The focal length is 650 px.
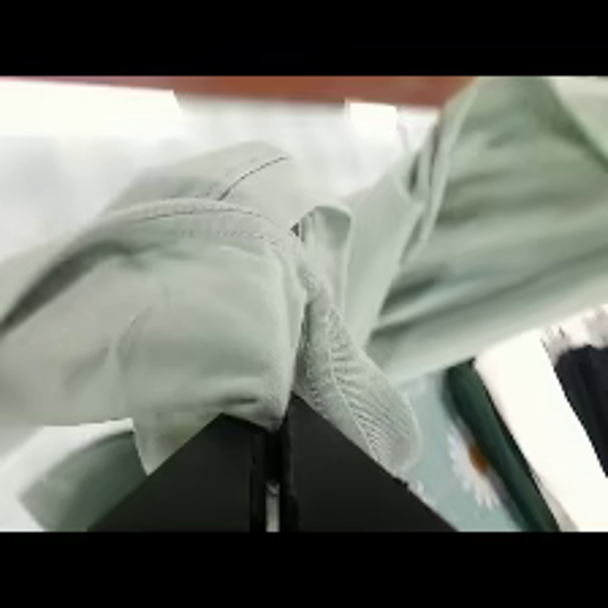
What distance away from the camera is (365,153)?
95.0cm

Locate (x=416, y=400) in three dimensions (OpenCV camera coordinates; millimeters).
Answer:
(167, 107, 816)

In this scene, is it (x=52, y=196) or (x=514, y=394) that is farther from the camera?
(x=514, y=394)

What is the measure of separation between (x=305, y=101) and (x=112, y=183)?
37.8 cm

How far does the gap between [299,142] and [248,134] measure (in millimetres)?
91

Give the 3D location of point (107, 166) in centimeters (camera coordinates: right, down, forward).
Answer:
(-17.0, -14.3, 62.9)

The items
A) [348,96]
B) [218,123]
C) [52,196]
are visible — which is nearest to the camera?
[52,196]

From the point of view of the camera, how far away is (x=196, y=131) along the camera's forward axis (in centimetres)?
73.0

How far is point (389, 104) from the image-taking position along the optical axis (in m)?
1.060

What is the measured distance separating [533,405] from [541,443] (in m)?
0.054

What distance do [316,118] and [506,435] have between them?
1.639ft

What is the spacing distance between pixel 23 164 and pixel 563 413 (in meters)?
0.779

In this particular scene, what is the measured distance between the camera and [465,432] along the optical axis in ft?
2.800

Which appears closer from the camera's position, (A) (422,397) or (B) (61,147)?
(B) (61,147)

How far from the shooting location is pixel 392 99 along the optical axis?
1.065 m

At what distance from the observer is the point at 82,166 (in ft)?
2.001

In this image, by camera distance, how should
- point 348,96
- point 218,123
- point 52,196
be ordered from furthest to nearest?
point 348,96 → point 218,123 → point 52,196

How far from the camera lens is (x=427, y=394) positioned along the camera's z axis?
2.735 feet

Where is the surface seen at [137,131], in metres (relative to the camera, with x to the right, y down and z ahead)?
(-0.150, -0.187, 0.667)

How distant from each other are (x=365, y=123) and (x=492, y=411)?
461mm

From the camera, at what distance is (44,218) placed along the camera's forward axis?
569 mm

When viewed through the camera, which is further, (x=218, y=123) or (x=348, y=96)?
(x=348, y=96)

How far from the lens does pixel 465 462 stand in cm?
82.9
